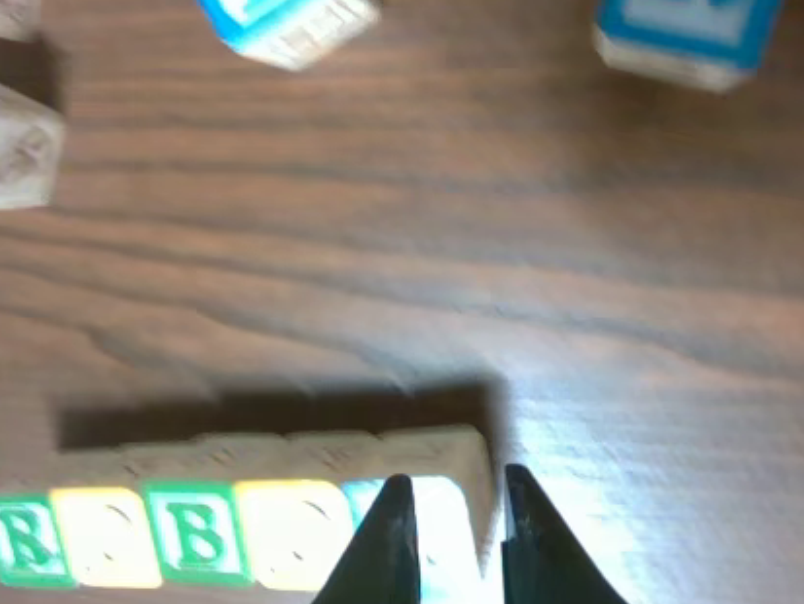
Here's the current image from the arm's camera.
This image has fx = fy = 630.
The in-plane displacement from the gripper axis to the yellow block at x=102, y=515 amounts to 96 millimetres to the left and 60 millimetres down.
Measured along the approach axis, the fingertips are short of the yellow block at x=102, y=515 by 63 millimetres.
